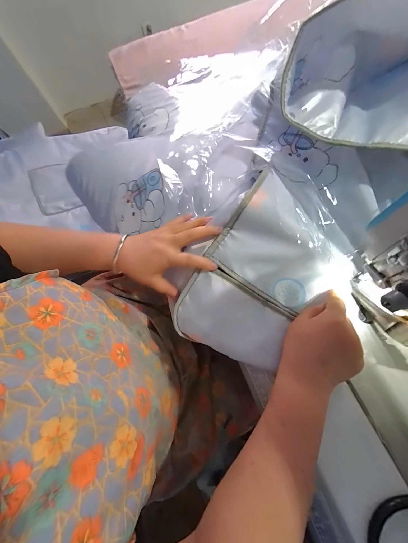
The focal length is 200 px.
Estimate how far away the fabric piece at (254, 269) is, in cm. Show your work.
Endpoints: (315, 188), (179, 335)
Actual span ≈ 29.0 cm
Apparent span = sqrt((315 - 179)^2 + (335 - 188)^2) = 200 px
Distance from the camera = focal length * actual span / apparent span = 200 * 29.0 / 200 = 29.0 cm
